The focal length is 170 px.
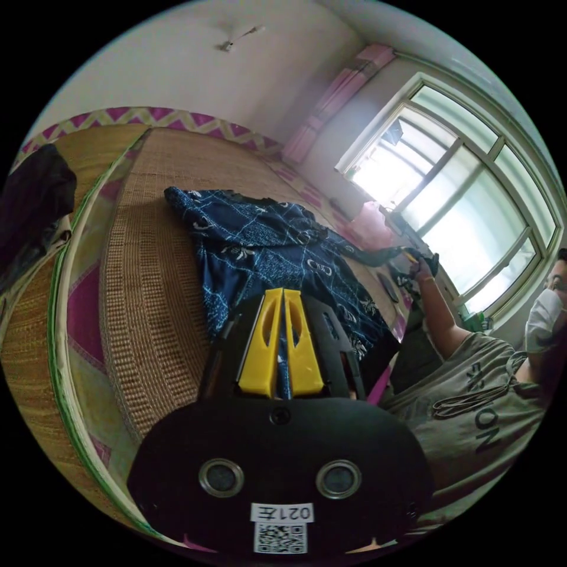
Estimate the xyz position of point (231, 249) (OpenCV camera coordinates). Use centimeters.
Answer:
(-15.1, -10.8, 43.1)

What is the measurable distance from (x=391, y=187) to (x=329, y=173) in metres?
0.768

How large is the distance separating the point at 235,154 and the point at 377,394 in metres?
1.854

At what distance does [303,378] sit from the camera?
65 millimetres

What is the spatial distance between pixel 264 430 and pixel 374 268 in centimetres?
122.5

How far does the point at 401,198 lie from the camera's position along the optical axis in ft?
4.895

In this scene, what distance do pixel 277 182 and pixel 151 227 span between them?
108.5 centimetres

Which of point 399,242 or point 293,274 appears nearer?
point 293,274

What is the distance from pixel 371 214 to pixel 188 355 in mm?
1453

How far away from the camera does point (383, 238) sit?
1239 mm

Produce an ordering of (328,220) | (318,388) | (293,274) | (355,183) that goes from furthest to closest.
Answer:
(355,183)
(328,220)
(293,274)
(318,388)

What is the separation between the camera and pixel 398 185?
4.820 ft

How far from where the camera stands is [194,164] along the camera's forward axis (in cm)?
65.8

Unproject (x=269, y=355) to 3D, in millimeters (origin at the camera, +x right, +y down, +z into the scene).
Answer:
(-9, 31, 74)

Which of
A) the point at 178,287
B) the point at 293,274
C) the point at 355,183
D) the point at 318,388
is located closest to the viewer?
the point at 318,388

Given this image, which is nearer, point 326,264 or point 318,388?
point 318,388

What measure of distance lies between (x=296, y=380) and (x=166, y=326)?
28.1 cm

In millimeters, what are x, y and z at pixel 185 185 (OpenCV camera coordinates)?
(-399, -405, 507)

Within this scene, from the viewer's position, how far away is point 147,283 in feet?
0.843

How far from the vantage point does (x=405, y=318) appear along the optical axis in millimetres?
929

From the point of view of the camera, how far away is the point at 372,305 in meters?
0.677

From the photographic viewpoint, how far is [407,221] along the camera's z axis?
1.471 meters
